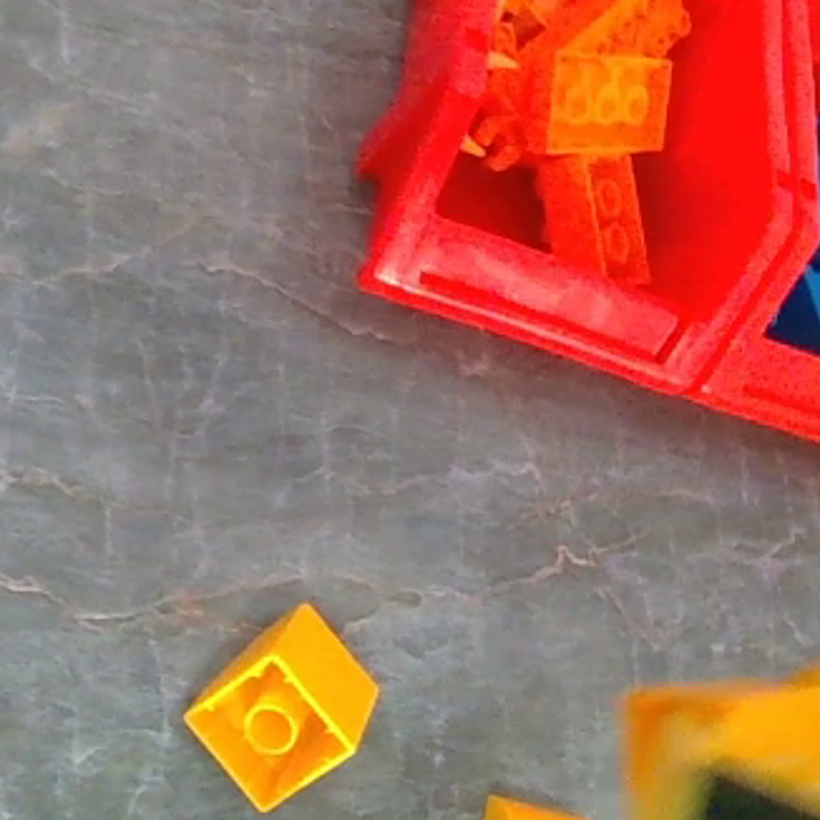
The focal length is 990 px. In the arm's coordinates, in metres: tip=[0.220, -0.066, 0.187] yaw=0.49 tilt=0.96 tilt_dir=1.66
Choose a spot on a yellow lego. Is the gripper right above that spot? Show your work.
Yellow lego: at (282, 718)
Where the gripper would land: (80, 717)
Gap right in the image ≈ 0.046 m
Gap up in the image ≈ -0.001 m
Image right, in the arm's axes = (cos(yaw), sin(yaw)) = (cos(0.49), sin(0.49)) = (0.882, 0.471)
Image up, in the arm's axes = (-sin(yaw), cos(yaw)) = (-0.471, 0.882)
Move = gap right × image right + gap up × image up = 0.046 × (0.882, 0.471) + (-0.001) × (-0.471, 0.882) = (0.041, 0.021) m
Goal = tip + move = (0.220, -0.066) + (0.041, 0.021) = (0.261, -0.045) m
Distance to move = √(0.041² + 0.021²) = 0.046 m
Lined up (within 0.02 m)? 0.046 ≥ 0.02, so no
